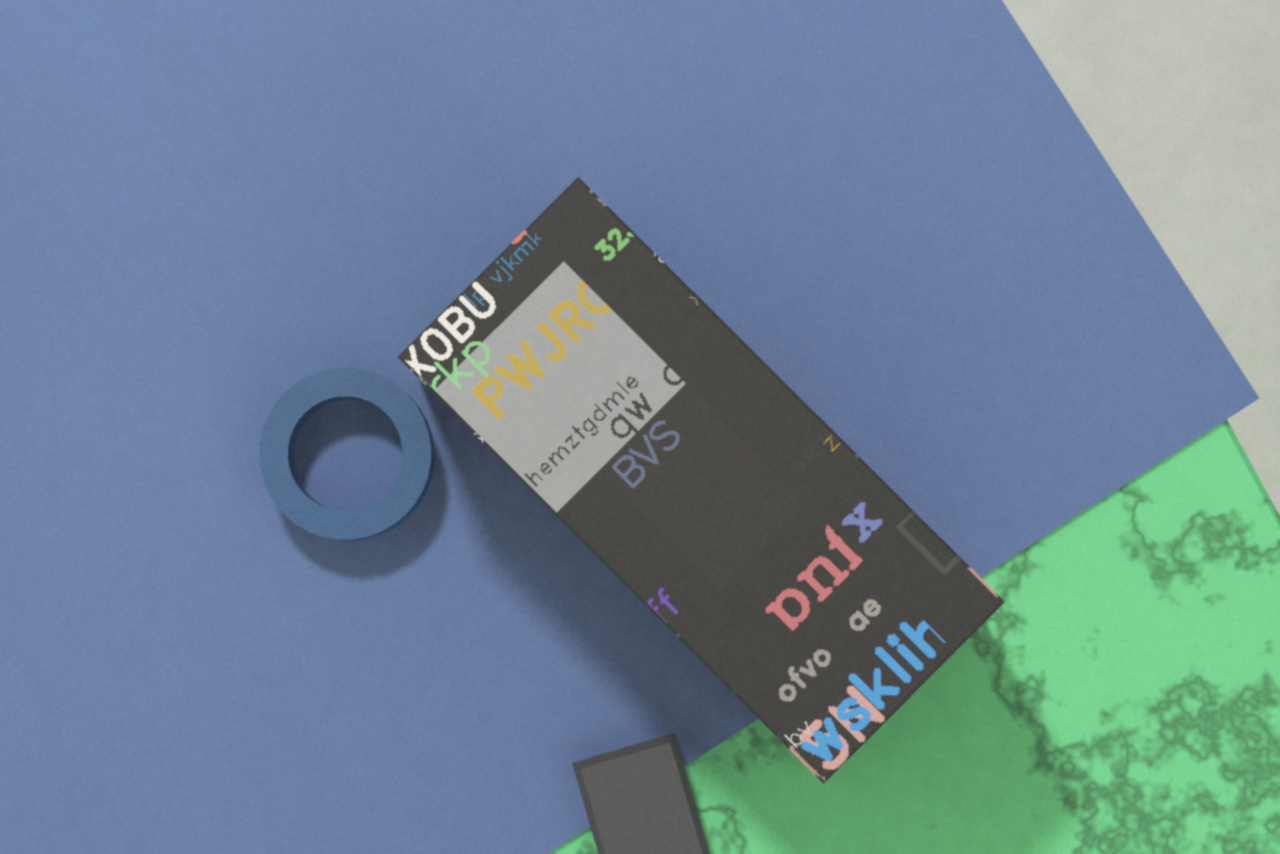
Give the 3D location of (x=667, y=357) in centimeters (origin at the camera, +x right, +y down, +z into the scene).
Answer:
(0.7, -1.8, 100.6)

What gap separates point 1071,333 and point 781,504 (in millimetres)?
136

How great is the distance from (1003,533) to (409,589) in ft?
0.554

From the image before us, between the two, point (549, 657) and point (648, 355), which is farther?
point (549, 657)

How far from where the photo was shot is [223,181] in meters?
1.102

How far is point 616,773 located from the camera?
108.2cm

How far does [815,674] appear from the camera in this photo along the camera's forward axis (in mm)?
1002

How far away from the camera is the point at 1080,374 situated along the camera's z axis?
1098 millimetres

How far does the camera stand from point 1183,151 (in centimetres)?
170.8

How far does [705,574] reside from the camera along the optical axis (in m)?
1.004

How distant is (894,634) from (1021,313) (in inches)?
5.35

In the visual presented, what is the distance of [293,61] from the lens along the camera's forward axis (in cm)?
110.3

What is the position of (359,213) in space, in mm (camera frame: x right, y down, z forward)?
(-80, -61, 1101)

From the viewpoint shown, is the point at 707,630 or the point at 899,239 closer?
the point at 707,630

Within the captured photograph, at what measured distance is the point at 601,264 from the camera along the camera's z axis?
1.007 metres

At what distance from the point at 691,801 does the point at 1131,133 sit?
699 mm
